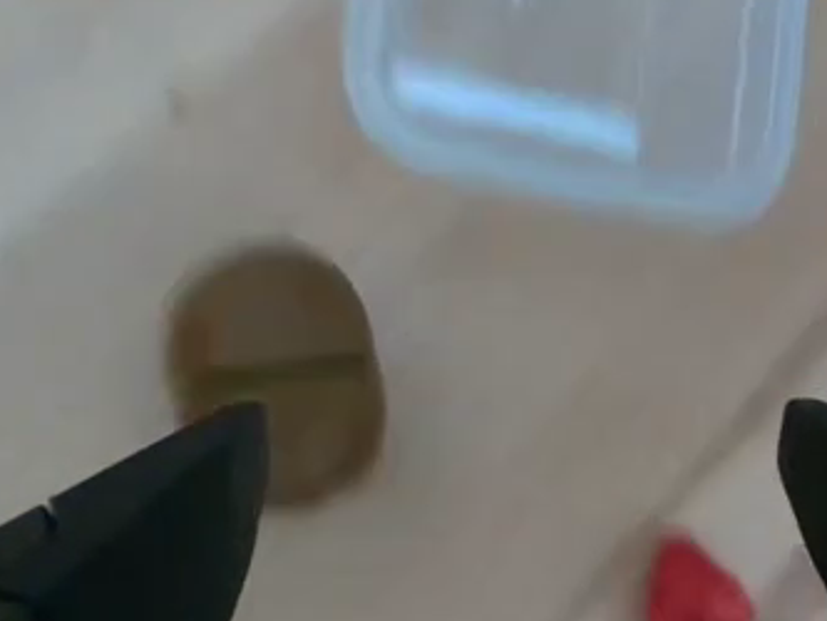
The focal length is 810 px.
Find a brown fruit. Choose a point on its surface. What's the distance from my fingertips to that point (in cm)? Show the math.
Where the fingertips would meet: pixel (532, 443), depth ≈ 11.0 cm
Brown fruit: pixel (274, 368), depth ≈ 18.2 cm
Forward = object depth - fingertip depth = 18.2 - 11.0 = 7.2 cm
Right of the fingertips ≈ -5.2 cm
Down from the fingertips ≈ -0.4 cm
Distance = sqrt(forward^2 + right^2 + down^2) = sqrt(7.2^2 + (-5.2)^2 + (-0.4)^2) = 8.9 cm
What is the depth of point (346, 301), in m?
0.199
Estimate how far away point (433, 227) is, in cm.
24.2
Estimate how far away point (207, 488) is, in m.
0.086
